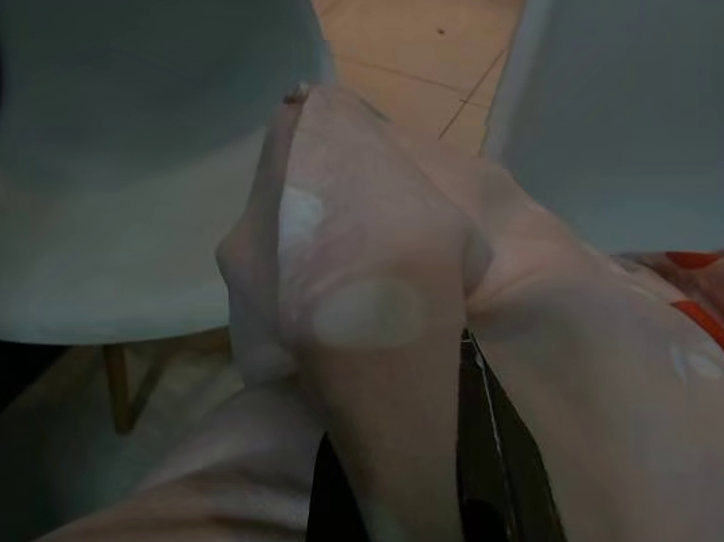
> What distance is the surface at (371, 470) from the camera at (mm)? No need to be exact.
Around 64 mm
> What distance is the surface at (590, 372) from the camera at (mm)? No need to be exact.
Around 104 mm
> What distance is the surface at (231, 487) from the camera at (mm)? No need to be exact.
Around 103 mm
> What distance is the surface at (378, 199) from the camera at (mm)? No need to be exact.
Around 79 mm
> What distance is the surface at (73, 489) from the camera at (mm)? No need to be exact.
Around 835 mm
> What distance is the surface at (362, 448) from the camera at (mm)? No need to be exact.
Around 64 mm
